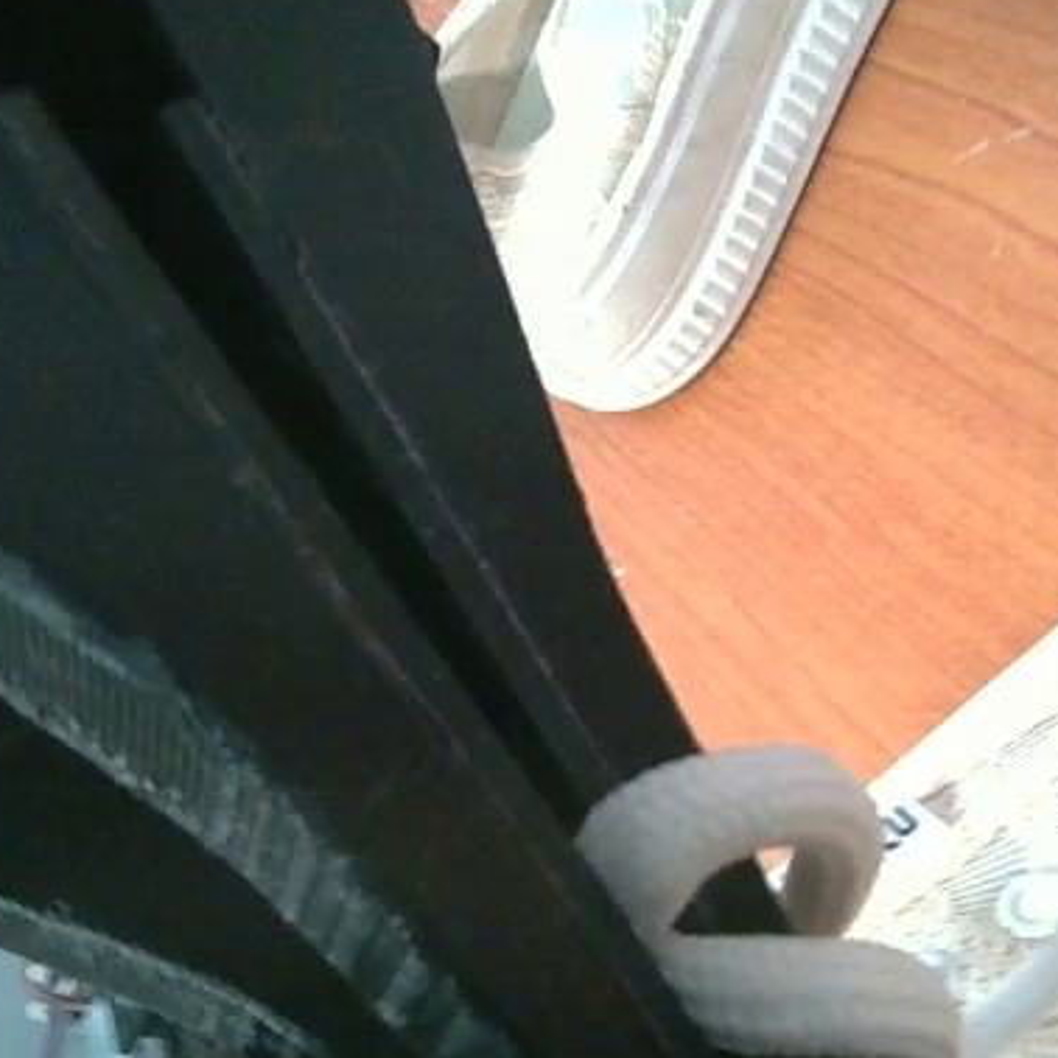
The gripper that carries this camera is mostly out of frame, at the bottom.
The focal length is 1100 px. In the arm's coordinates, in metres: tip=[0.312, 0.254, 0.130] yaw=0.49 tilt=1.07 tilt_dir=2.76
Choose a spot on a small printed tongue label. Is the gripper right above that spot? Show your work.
Small printed tongue label: pixel (911, 824)
Where the gripper would land: (553, 1022)
Offset right in the picture ≈ -0.004 m
Offset up in the picture ≈ 0.022 m
Picture right, in the arm's axes = (cos(yaw), sin(yaw)) = (cos(0.49), sin(0.49)) = (0.882, 0.471)
Picture up, in the arm's axes = (-sin(yaw), cos(yaw)) = (-0.471, 0.882)
Move = offset right * picture right + offset up * picture up = -0.004 * (0.882, 0.471) + 0.022 * (-0.471, 0.882) = (-0.014, 0.018) m
Target = tip + move = (0.312, 0.254) + (-0.014, 0.018) = (0.298, 0.272) m
Length of the move = sqrt((-0.014)^2 + 0.018^2) = 0.023 m
Lined up (within 0.02 m)? 0.023 >= 0.02, so no
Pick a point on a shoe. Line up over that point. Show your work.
Shoe: pixel (642, 110)
Where the gripper would land: (553, 1022)
Offset right in the picture ≈ -0.054 m, after correcting for the viewing angle (in raw pixels, the point is right of the landing spot)
Offset up in the picture ≈ 0.173 m
Picture right, in the arm's axes = (cos(yaw), sin(yaw)) = (cos(0.49), sin(0.49)) = (0.882, 0.471)
Picture up, in the arm's axes = (-sin(yaw), cos(yaw)) = (-0.471, 0.882)
Move = offset right * picture right + offset up * picture up = -0.054 * (0.882, 0.471) + 0.173 * (-0.471, 0.882) = (-0.129, 0.127) m
Target = tip + move = (0.312, 0.254) + (-0.129, 0.127) = (0.183, 0.381) m
Length of the move = sqrt((-0.129)^2 + 0.127^2) = 0.181 m
Already lined up (within 0.02 m)? 0.181 >= 0.02, so no
